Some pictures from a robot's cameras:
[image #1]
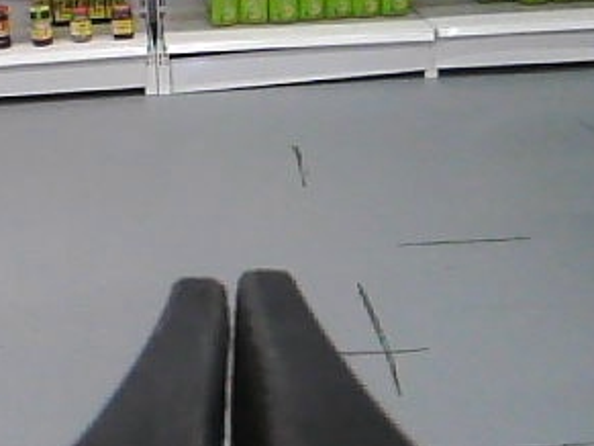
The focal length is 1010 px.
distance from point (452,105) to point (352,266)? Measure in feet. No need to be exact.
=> 4ft
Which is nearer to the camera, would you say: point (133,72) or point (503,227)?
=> point (503,227)
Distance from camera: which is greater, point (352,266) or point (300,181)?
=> point (300,181)
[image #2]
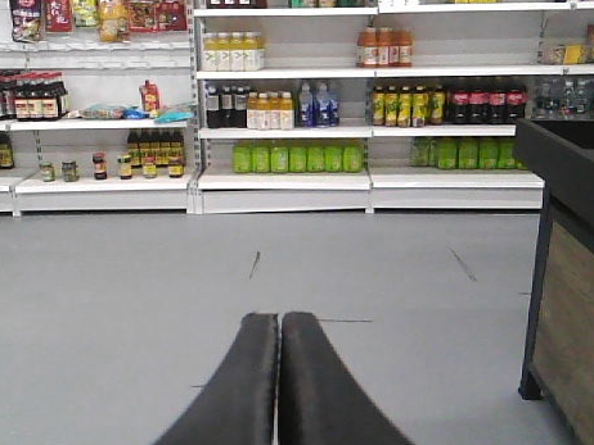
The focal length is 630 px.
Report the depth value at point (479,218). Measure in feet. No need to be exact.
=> 10ft
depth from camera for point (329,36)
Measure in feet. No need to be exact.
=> 11ft
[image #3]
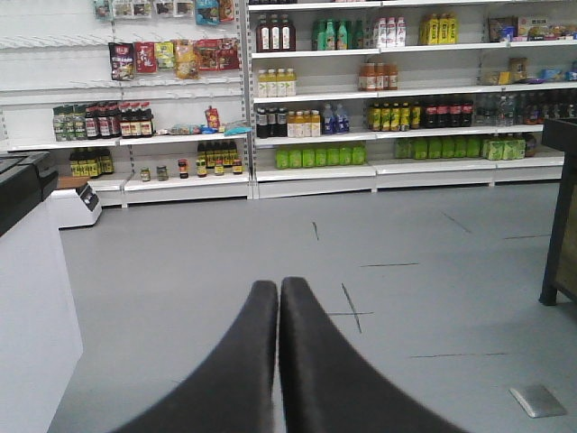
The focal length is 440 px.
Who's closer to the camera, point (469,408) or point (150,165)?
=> point (469,408)
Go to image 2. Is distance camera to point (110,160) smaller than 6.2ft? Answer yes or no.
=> no
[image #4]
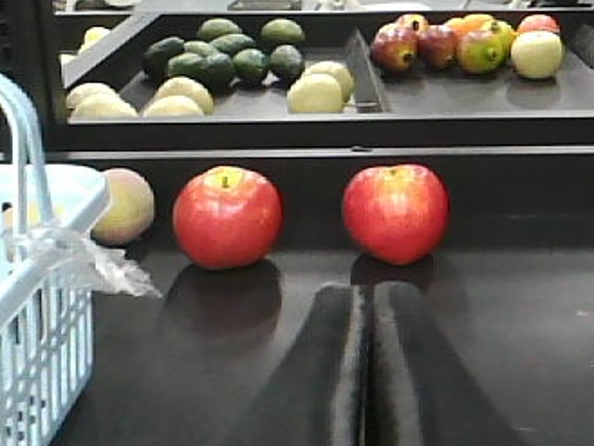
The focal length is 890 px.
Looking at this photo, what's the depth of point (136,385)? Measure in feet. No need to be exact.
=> 2ft
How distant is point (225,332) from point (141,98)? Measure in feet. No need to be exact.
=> 2ft
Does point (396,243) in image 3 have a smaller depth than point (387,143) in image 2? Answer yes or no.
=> yes
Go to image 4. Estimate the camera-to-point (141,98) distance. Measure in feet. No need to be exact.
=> 4ft
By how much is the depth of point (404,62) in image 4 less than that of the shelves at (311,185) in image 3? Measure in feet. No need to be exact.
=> 6ft
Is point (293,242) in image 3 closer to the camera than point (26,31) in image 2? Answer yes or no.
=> yes
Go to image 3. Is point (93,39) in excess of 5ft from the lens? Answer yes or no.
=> yes
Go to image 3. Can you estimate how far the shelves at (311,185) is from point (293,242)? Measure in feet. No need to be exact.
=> 3ft
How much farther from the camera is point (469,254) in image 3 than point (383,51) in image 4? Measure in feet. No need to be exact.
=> 3ft
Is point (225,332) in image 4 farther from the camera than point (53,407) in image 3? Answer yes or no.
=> no
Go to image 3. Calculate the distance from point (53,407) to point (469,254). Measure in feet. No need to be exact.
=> 6ft
